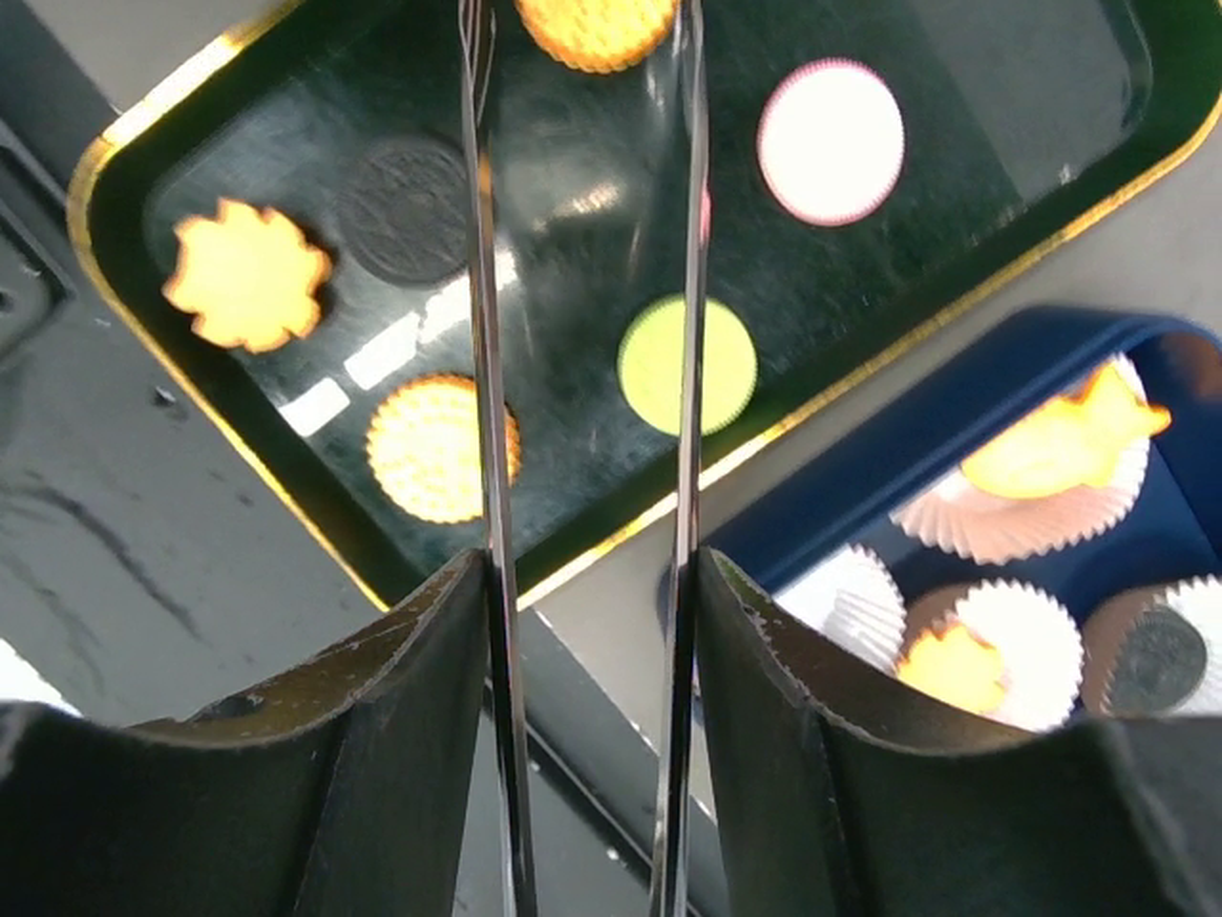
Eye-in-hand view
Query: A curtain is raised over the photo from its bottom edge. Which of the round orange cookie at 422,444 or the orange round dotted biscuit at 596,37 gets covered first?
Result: The round orange cookie
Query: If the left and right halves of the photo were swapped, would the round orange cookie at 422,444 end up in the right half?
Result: Yes
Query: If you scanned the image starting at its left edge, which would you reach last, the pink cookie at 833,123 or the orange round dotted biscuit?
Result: The pink cookie
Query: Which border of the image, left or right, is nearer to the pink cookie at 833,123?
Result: Right
